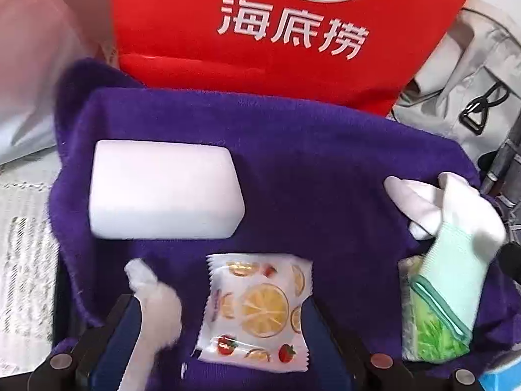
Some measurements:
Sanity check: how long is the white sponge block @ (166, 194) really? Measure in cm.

about 8.1 cm

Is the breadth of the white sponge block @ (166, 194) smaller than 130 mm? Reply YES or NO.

YES

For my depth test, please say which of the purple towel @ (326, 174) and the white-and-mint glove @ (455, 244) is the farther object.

the purple towel

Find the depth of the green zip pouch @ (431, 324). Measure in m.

about 0.165 m

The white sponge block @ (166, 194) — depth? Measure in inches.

about 6.2 in

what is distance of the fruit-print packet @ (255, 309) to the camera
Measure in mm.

about 171 mm

